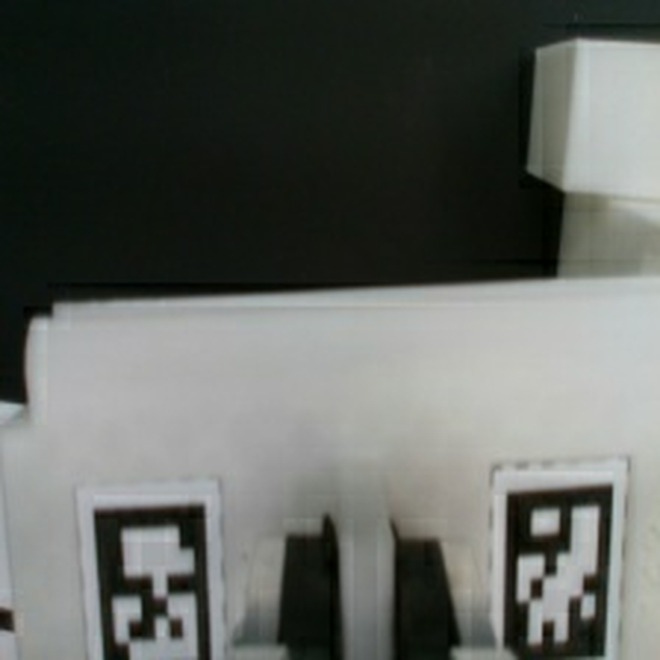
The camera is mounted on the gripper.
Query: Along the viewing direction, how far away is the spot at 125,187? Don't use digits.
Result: Sixteen centimetres.
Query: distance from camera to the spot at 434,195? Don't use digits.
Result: Fifteen centimetres.
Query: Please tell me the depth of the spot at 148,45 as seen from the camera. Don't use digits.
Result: Fifteen centimetres.
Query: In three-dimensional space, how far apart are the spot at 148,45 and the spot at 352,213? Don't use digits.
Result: Seven centimetres.
